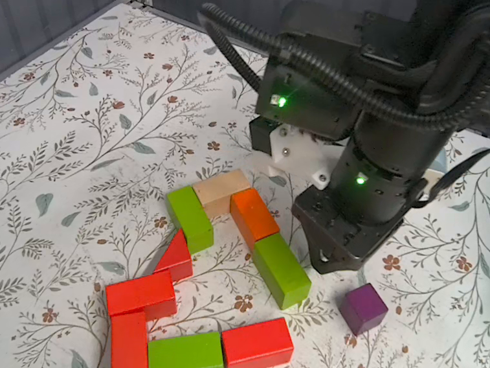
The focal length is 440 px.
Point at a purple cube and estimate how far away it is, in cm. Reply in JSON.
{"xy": [364, 310], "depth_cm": 39.2}
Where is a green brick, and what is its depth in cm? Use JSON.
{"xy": [183, 361], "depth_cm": 35.5}
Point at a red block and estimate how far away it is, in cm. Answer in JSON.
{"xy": [257, 345], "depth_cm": 36.7}
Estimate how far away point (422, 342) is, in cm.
40.6
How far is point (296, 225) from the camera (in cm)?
48.6
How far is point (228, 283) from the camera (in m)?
0.437
